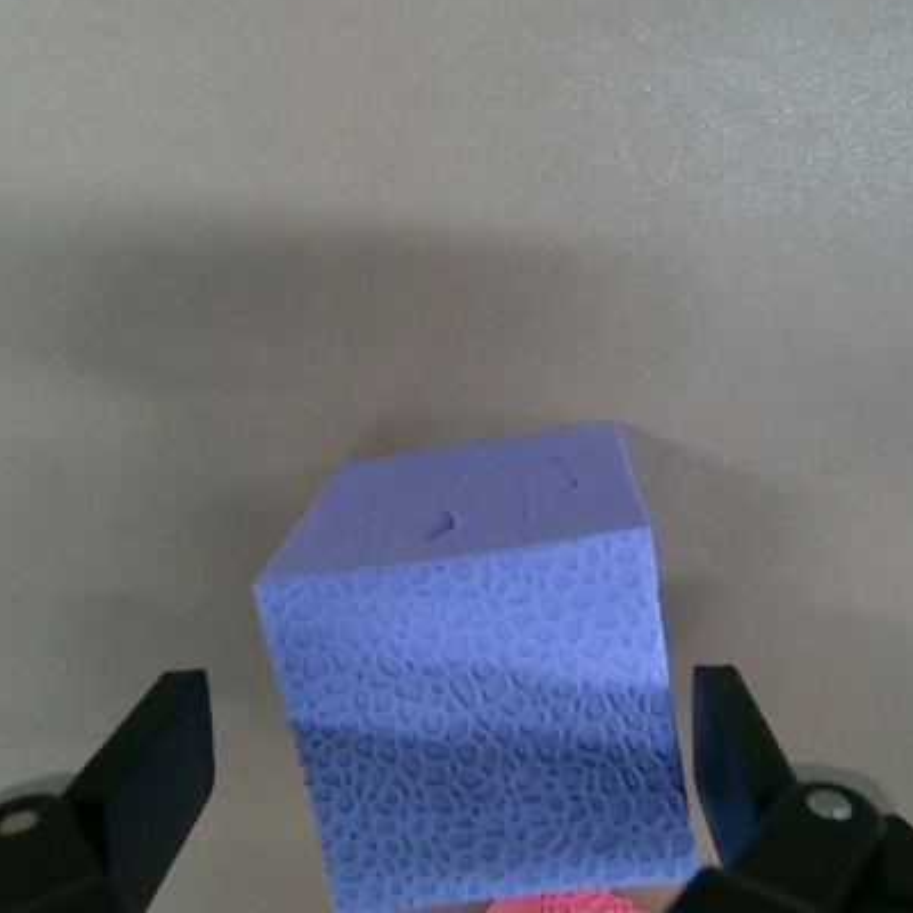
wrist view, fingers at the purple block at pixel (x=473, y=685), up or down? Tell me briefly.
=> Up, in the camera frame.
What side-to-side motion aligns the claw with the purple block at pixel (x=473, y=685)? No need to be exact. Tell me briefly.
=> From here, 5 mm right.
